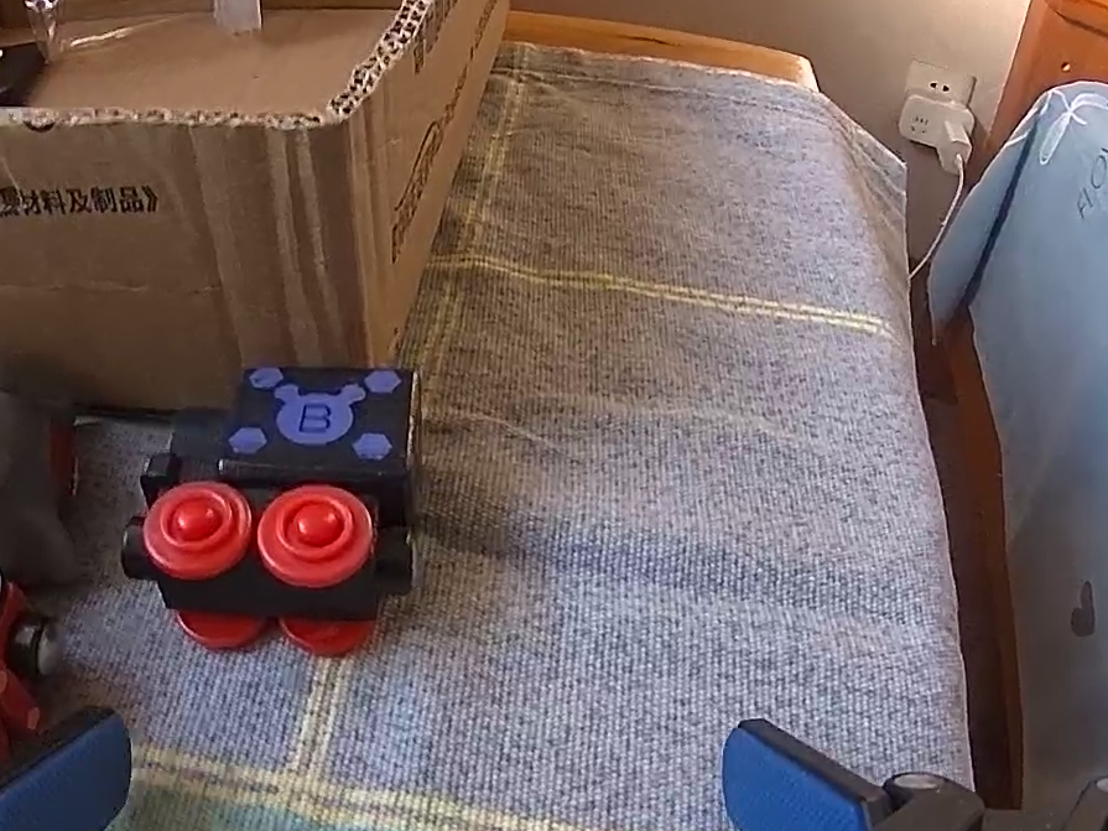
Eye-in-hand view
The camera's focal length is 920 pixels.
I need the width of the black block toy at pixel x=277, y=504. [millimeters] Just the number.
47

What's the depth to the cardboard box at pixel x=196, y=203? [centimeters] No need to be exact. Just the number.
16

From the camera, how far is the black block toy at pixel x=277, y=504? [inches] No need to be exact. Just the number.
6

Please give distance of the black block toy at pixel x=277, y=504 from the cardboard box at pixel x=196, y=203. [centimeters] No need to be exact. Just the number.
6

